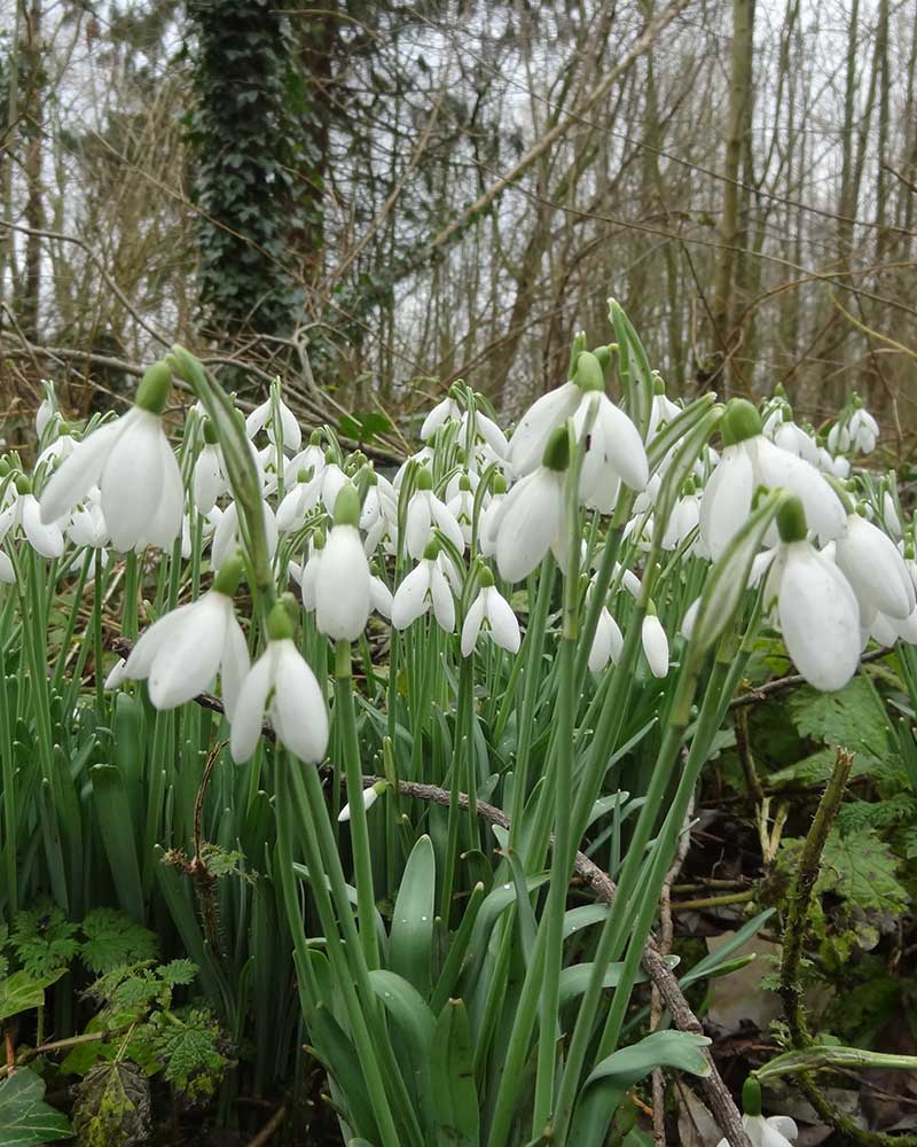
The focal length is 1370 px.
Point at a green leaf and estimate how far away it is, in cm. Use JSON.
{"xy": [415, 918], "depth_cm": 30.9}
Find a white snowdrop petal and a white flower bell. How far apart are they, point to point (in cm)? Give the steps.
White snowdrop petal: pixel (818, 618), depth: about 21.5 cm
White flower bell: pixel (125, 473), depth: about 23.5 cm
Gap in the image plane: about 11.6 cm
Depth gap = 23.5 - 21.5 = 2.0 cm
Total distance = sqrt(gap in the image plane^2 + depth gap^2) = sqrt(11.6^2 + 2.0^2) = 11.8 cm
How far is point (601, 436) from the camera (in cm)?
24.0
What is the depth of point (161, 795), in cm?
36.7
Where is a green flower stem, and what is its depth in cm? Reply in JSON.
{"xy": [355, 802], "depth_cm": 25.9}
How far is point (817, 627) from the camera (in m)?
0.215
